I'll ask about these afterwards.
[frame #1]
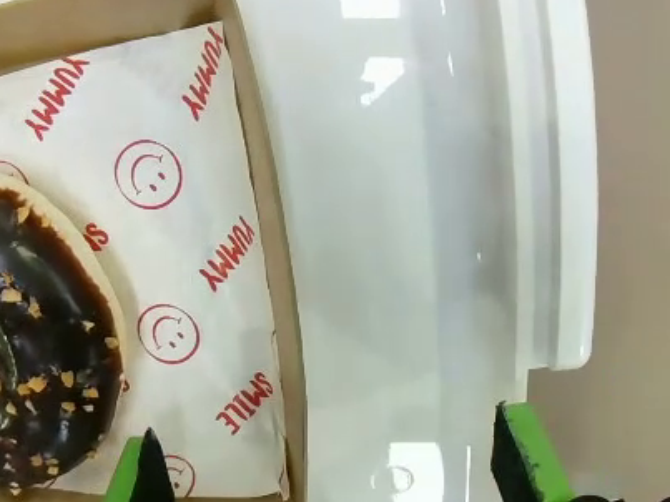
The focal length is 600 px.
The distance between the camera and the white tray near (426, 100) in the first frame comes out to 13.5 centimetres.
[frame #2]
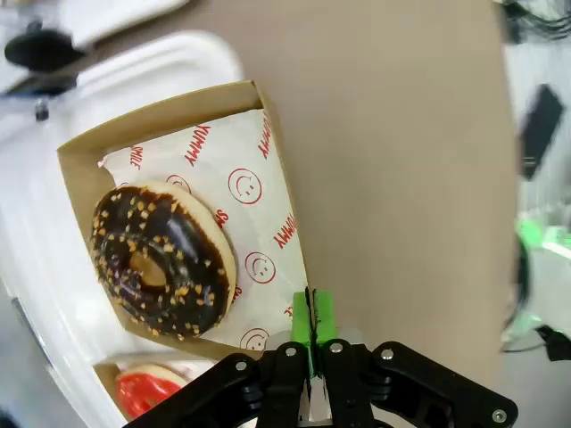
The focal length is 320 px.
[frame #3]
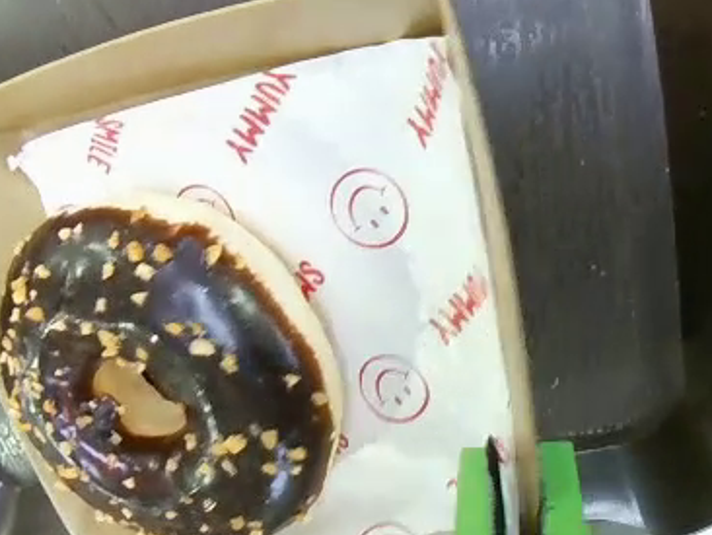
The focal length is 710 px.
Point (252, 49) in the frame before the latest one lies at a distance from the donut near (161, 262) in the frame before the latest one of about 17.3 centimetres.
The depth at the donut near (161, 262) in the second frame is 14.8 centimetres.
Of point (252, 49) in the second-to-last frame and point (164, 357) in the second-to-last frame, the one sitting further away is point (164, 357) in the second-to-last frame.
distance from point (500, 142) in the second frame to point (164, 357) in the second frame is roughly 38.0 centimetres
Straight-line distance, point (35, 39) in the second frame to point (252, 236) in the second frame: 21.3 centimetres.
